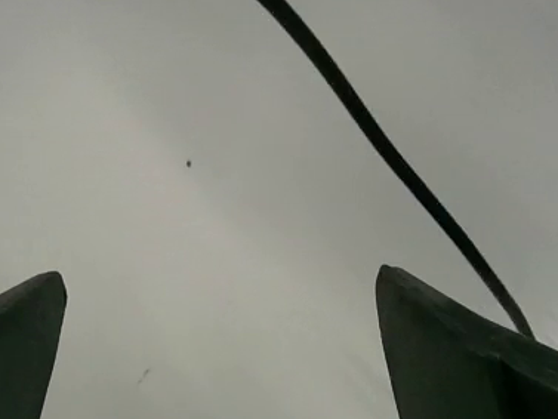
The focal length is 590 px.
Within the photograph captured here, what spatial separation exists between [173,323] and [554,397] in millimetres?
306

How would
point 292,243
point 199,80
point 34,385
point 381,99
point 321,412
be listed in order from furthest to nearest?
point 199,80, point 381,99, point 292,243, point 321,412, point 34,385

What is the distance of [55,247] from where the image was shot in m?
0.40

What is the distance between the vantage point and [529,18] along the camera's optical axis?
0.38 m

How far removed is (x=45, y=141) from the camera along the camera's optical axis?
439mm

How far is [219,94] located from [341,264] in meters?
0.15

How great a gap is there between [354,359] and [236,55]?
231 mm

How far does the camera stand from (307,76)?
40.2cm

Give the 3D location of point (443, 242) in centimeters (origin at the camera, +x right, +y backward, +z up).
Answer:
(9.2, -33.6, -1.8)

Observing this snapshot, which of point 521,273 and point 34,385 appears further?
point 521,273

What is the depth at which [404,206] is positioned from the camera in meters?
0.35

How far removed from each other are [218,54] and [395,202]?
176 mm

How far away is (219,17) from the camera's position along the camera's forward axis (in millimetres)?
443

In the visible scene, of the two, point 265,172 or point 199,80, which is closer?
point 265,172

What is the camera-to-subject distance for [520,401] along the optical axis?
2.99 inches

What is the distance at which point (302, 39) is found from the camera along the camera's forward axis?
0.42 m

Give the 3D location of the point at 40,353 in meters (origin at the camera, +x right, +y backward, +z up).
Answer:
(-0.053, -0.128, -0.032)

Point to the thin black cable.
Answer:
[355, 114]
